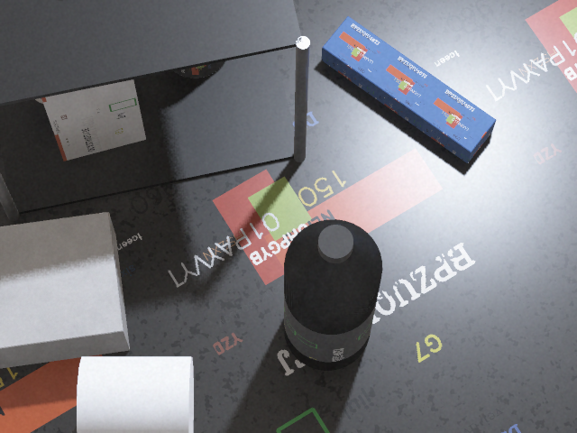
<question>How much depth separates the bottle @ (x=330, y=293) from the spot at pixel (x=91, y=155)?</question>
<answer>Around 0.30 meters.</answer>
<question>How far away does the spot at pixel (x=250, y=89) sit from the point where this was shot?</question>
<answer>Around 1.90 meters.</answer>
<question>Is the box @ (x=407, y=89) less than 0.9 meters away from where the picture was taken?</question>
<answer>Nope.</answer>
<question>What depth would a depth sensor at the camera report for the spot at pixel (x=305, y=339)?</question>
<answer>Around 1.72 meters.</answer>
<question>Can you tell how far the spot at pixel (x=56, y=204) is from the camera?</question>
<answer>Around 1.87 meters.</answer>
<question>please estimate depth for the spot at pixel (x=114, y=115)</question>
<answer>Around 1.80 meters.</answer>
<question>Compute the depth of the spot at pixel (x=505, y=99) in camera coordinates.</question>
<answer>Around 1.91 meters.</answer>
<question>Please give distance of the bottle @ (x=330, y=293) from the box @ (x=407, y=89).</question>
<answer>Around 0.36 meters.</answer>
